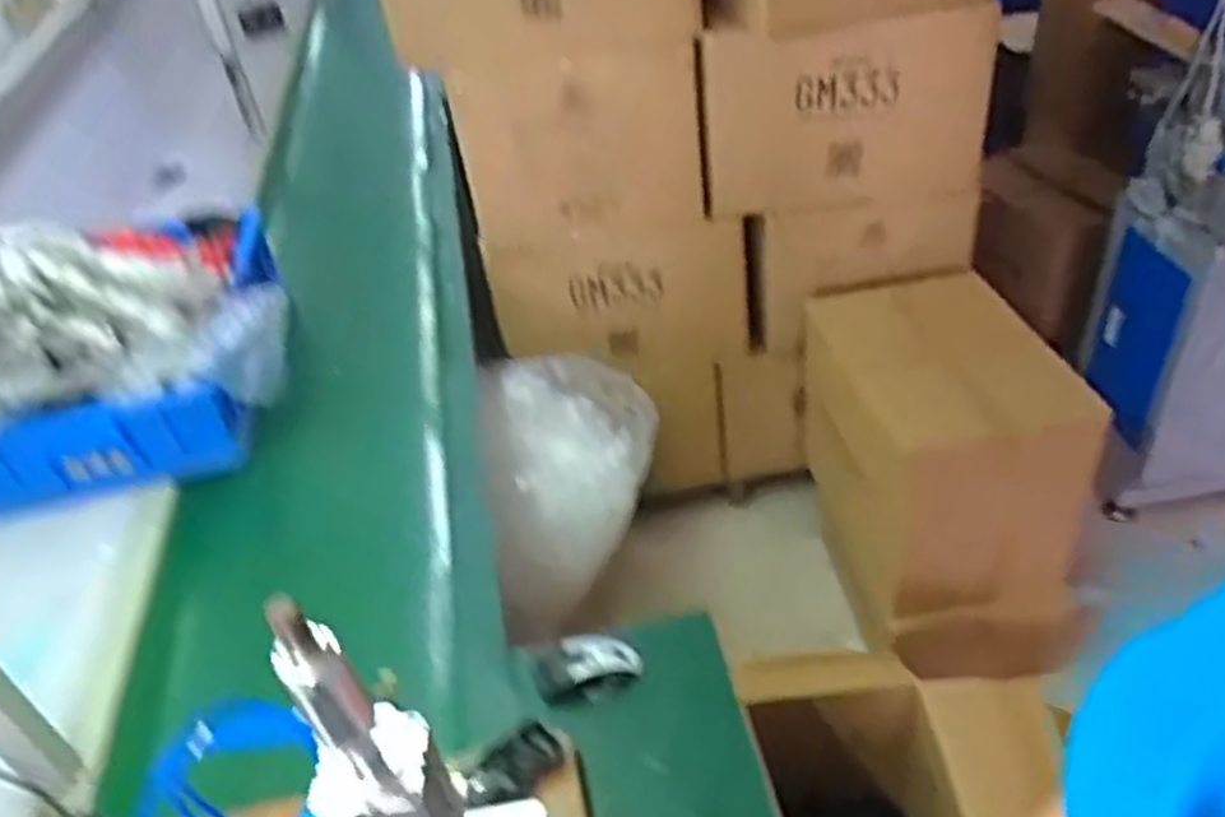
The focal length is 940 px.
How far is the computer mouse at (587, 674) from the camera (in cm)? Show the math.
Opposite edges: (532, 677), (641, 656)
Actual size ~ 12.2 cm
Apparent size = sqrt((641 - 532)**2 + (677 - 656)**2) = 111 px
Depth = focal length * actual size / apparent size = 940 * 12.2 / 111 = 103.3 cm
